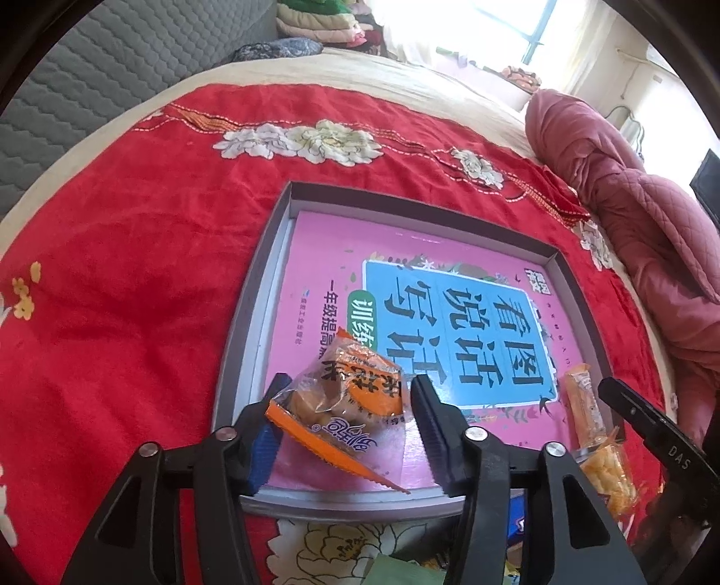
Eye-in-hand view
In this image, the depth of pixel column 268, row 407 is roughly 0.086 m.
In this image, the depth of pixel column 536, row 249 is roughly 0.261 m.
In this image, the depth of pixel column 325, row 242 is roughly 0.216 m.
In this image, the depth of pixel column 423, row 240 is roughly 0.243 m.
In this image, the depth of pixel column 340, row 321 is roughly 0.180 m.
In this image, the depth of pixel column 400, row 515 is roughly 0.097 m.
